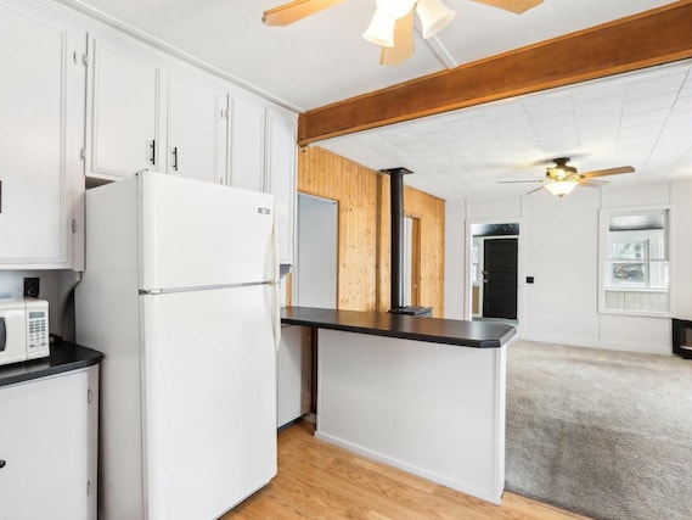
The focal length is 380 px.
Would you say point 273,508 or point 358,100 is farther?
point 358,100

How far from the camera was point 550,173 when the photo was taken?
14.5ft

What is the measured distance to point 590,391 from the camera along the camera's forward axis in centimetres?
393

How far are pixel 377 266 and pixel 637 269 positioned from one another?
4247 millimetres

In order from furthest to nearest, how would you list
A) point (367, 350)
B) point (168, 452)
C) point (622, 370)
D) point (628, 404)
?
point (622, 370), point (628, 404), point (367, 350), point (168, 452)

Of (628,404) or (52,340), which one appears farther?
(628,404)

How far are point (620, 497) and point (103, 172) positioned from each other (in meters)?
3.37

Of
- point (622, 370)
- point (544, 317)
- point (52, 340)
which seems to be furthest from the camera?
point (544, 317)

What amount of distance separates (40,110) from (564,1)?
2.51 meters

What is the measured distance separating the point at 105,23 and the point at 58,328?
1.63 meters

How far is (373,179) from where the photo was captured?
5.02 metres

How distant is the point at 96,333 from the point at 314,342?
1.63 metres

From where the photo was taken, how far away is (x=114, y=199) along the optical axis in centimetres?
172

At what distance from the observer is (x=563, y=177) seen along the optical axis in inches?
171

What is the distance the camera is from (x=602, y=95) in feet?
8.96

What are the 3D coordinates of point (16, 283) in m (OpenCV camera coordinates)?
(-1.72, 0.12, 1.93)

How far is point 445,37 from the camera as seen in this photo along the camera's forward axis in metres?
2.07

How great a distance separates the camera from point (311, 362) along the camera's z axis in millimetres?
3126

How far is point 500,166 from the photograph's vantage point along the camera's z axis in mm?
4669

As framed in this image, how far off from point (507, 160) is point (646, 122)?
4.37 feet

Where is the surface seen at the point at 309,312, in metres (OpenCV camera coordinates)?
(-0.31, 0.44, 3.13)

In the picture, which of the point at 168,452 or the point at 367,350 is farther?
the point at 367,350

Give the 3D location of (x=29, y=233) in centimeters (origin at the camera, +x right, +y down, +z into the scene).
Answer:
(-147, -12, 172)
